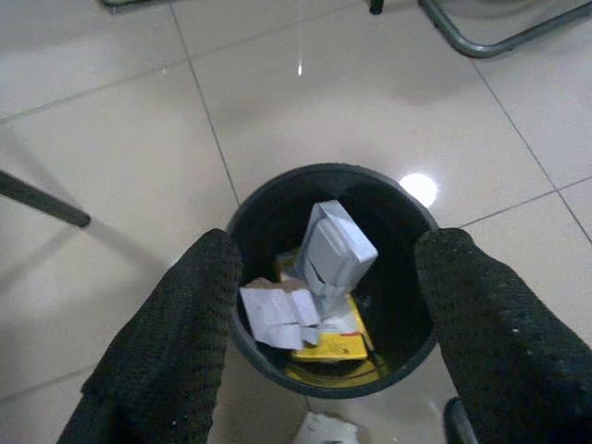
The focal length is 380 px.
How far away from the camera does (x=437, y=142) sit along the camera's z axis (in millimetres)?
713

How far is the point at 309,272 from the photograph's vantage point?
51.5 centimetres

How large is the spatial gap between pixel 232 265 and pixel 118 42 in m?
0.91

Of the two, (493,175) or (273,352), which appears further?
(493,175)

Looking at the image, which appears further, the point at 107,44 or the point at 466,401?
the point at 107,44

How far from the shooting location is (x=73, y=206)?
68.4 cm

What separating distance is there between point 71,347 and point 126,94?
0.49 metres

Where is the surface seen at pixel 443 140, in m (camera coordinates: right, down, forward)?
(0.272, -0.158, 0.714)

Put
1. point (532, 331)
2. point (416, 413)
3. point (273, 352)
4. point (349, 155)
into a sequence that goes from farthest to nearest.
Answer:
point (349, 155), point (416, 413), point (273, 352), point (532, 331)

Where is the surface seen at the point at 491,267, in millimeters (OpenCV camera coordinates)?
(37, 9, 73)

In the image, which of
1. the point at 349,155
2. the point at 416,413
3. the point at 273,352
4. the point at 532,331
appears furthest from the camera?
the point at 349,155

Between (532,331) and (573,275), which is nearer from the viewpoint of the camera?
(532,331)

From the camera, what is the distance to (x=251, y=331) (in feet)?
1.47

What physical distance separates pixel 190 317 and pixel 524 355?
0.184 feet

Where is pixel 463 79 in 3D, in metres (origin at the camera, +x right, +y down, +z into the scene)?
(0.329, -0.291, 0.754)

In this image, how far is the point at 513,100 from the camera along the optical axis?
29.04 inches

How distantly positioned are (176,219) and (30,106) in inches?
16.35

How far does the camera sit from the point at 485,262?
7.5 cm

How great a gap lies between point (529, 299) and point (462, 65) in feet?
2.71

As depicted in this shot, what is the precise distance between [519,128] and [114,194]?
0.78 m

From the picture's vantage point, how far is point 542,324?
0.200 ft

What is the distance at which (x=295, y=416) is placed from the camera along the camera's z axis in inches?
22.61

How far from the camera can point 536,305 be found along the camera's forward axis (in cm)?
6.5
